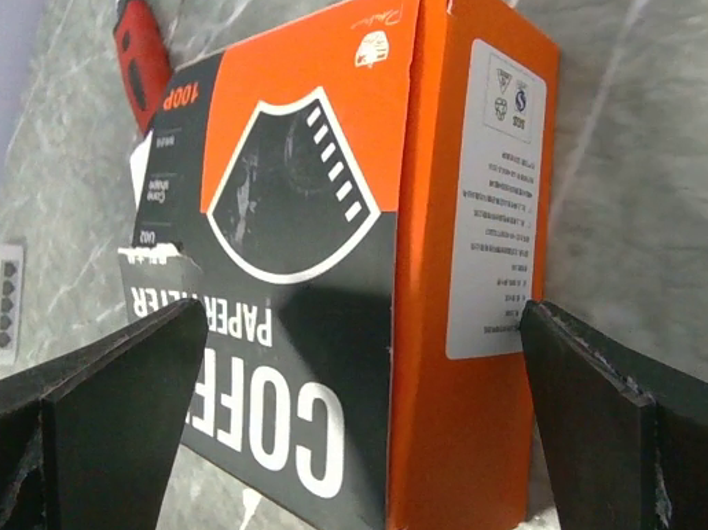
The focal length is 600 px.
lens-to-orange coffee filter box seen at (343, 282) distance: 5.4 inches
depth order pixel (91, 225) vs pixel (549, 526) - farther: pixel (91, 225)
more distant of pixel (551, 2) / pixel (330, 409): pixel (551, 2)
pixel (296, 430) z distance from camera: 5.9 inches
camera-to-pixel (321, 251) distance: 5.6 inches
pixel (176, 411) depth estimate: 5.3 inches
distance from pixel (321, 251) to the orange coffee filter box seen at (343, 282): 0.4 inches
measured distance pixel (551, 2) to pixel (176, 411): 5.8 inches
